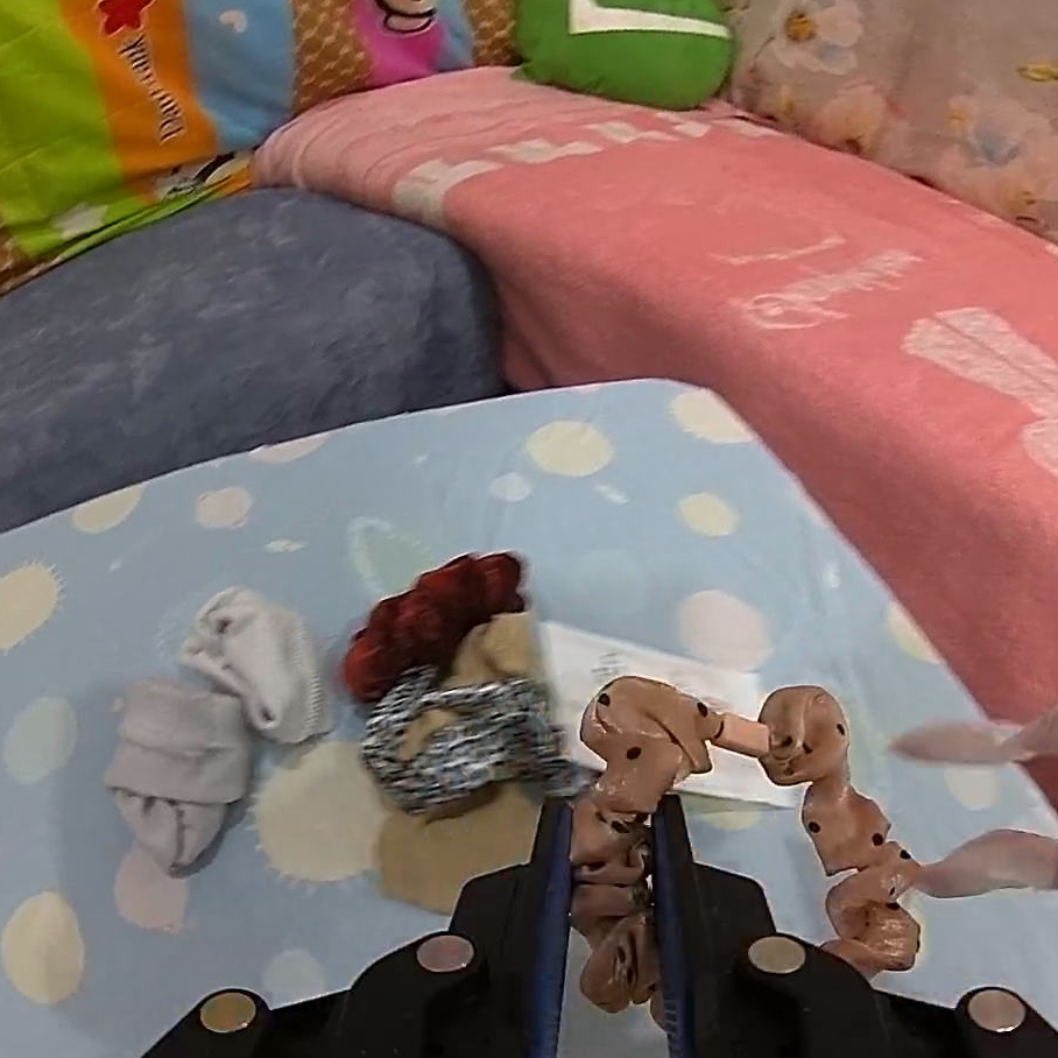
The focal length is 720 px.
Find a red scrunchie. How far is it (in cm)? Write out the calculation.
Position in the image: (435, 619)
Edges: (345, 682), (522, 564)
Size in the image = sqrt((522 - 345)**2 + (682 - 564)**2) = 213 px
Actual size ~ 8.6 cm
Depth = focal length * actual size / size in the image = 720 * 8.6 / 213 = 29.1 cm
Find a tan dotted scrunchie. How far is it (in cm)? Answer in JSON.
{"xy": [627, 770], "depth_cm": 12.1}
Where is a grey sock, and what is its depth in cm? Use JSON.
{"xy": [188, 757], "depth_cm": 22.1}
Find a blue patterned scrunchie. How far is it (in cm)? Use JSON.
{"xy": [457, 748], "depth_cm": 23.2}
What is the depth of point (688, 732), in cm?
12.7
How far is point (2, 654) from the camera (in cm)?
27.7
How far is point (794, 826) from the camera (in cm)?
28.1
